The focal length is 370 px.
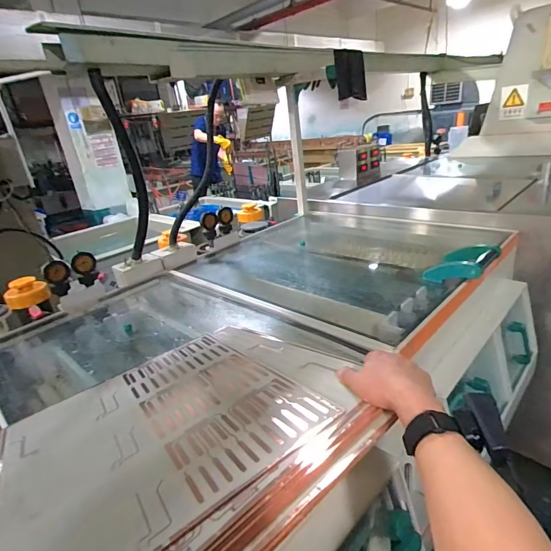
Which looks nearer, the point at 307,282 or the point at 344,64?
the point at 307,282

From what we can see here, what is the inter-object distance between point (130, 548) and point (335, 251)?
57.96 inches

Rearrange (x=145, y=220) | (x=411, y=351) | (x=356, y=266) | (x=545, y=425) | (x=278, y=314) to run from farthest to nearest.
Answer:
1. (x=545, y=425)
2. (x=145, y=220)
3. (x=356, y=266)
4. (x=278, y=314)
5. (x=411, y=351)

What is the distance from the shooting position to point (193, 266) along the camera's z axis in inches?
58.17

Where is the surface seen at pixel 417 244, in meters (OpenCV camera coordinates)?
(0.654, -0.146, 1.707)

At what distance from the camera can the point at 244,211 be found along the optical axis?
208.5 cm

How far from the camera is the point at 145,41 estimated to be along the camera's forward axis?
1244mm

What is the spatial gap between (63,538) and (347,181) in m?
2.362

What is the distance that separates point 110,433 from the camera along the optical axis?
22.92 inches

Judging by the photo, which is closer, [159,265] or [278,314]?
[278,314]

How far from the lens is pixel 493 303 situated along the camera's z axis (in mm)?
1230

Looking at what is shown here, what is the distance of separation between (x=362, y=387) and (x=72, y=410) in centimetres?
53.0

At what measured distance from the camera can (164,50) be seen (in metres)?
1.211

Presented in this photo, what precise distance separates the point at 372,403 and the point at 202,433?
0.243 m

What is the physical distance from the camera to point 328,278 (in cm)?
120.0

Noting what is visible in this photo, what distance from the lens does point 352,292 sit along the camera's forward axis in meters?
1.099

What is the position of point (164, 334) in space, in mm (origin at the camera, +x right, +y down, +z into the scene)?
(-295, 156, 981)

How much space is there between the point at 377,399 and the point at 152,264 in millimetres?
1123

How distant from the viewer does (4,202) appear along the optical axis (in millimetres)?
1754

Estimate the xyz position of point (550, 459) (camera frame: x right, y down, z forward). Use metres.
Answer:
(1.194, 0.799, 1.610)

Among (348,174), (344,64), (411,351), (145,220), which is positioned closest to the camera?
(411,351)

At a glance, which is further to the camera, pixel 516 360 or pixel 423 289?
pixel 516 360

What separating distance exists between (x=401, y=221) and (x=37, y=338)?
147.4 centimetres
